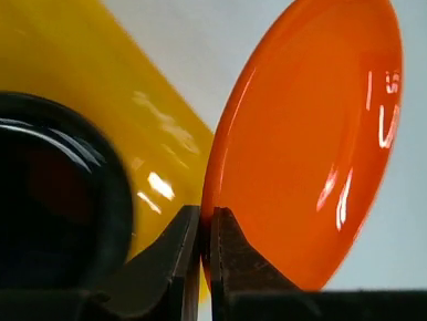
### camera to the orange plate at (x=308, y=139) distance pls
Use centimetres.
Around 18.7 centimetres.

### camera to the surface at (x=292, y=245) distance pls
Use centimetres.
Around 20.1 centimetres.

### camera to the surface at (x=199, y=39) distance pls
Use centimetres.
Around 33.5 centimetres.

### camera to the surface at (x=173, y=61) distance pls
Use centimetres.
Around 32.3 centimetres.

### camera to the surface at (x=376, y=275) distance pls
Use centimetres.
Around 48.4 centimetres.

